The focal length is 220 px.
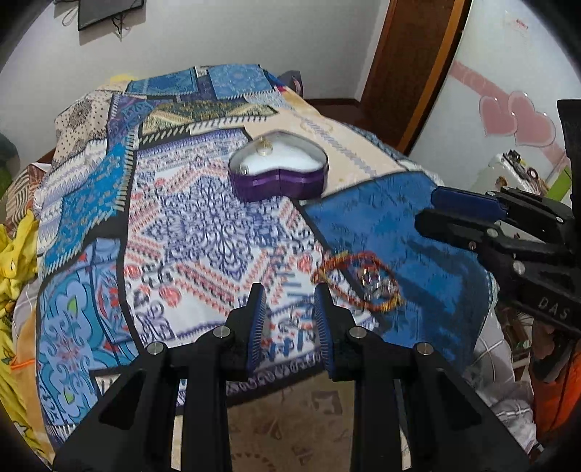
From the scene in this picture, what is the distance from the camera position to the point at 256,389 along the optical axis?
10.6 cm

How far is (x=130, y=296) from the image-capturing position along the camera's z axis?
0.124 m

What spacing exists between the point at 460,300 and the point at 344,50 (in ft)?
6.980

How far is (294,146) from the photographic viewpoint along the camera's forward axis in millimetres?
250

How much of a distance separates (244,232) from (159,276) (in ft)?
0.279

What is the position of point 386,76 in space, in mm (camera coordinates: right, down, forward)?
(860, -1424, 1512)

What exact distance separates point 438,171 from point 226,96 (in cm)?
111.5

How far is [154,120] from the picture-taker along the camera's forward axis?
28.8 cm

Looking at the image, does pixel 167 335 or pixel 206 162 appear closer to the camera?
pixel 167 335

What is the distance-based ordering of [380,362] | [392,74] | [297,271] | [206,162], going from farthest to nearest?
[392,74] > [206,162] > [297,271] > [380,362]

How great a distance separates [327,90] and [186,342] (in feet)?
7.195

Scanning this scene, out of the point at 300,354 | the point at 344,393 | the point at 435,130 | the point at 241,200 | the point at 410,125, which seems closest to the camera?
the point at 344,393

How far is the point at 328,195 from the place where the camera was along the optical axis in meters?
0.229

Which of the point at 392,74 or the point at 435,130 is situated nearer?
the point at 435,130

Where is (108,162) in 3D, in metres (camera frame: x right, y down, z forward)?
(-0.263, -0.103, 0.230)

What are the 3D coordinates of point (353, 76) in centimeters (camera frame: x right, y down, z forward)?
(61.1, -154.4, 172.4)

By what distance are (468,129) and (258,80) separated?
99.9cm

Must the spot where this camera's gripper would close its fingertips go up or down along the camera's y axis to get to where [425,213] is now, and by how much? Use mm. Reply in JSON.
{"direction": "up", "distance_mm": 47}

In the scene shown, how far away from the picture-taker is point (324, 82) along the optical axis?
165.4cm

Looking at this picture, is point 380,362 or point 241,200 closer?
point 380,362

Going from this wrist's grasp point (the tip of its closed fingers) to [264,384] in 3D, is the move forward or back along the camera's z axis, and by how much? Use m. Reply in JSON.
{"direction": "back", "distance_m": 0.021}

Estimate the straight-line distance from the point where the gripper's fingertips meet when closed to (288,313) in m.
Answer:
0.030

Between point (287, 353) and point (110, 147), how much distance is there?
0.521 m

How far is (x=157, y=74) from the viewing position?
0.918 metres

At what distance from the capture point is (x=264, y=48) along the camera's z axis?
3.811 ft

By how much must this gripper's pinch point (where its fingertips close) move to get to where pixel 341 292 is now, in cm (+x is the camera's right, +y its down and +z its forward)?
(3.8, 0.9, 3.1)

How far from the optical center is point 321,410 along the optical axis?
10.1cm
